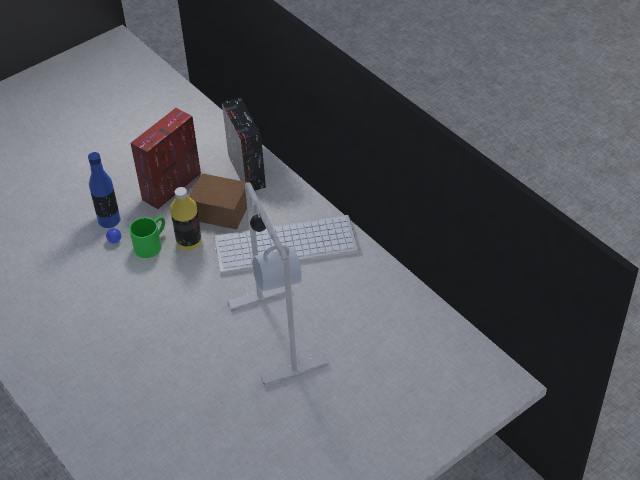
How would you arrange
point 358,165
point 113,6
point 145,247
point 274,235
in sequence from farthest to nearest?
point 113,6, point 358,165, point 145,247, point 274,235

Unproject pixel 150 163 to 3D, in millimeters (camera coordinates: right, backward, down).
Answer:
(-436, -2894, -197)

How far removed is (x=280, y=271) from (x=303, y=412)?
352 millimetres

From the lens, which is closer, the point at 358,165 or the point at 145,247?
the point at 145,247

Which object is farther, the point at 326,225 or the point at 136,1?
the point at 136,1

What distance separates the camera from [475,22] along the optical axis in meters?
4.795

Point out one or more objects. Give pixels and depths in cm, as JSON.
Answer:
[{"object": "bottle", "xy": [185, 221], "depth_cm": 283.1}]

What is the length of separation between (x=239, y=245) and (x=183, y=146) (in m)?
0.316

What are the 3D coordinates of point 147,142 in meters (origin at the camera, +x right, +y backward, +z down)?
(-0.443, -2.885, -0.250)

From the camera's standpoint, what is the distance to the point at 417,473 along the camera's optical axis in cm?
244.1

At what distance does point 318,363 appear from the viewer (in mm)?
2635

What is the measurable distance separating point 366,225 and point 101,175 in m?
0.893

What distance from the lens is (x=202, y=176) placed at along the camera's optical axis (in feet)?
9.799

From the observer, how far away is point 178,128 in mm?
2925

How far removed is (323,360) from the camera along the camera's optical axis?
8.663 ft

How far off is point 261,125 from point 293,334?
4.197 ft

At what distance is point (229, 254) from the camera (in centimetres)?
287.2

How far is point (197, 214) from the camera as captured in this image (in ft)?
9.368
